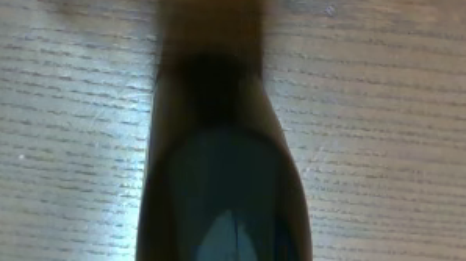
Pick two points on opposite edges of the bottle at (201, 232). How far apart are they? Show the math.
Physical size ≈ 3.2 cm
Edges: (138, 235), (309, 228)
Size in the image = √((309 − 138)² + (235 − 228)²) = 171 px
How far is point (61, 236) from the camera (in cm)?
17.9
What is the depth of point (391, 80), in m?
0.156
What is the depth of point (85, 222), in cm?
17.6
